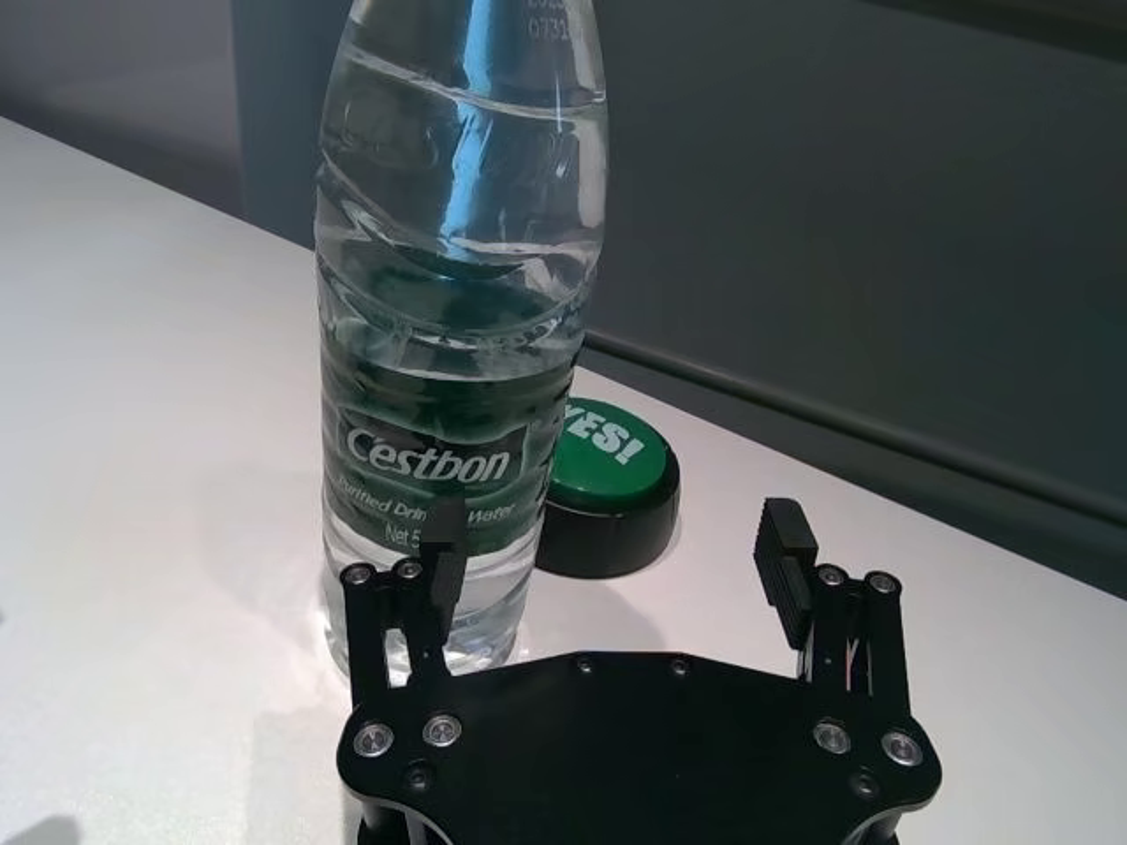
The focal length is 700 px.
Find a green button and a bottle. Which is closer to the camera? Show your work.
Green button: at (608, 465), depth ≈ 25.4 cm
Bottle: at (464, 171), depth ≈ 11.9 cm
Comparison: 11.9 < 25.4
Closer to the camera: bottle
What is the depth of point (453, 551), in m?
0.147
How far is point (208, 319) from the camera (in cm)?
35.0
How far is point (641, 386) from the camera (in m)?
0.687
